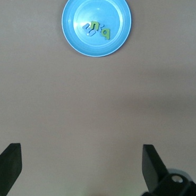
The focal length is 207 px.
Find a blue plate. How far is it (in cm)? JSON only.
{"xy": [82, 6], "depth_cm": 59.8}
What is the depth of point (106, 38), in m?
0.607
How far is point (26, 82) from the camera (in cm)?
65.2
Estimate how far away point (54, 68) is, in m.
0.639
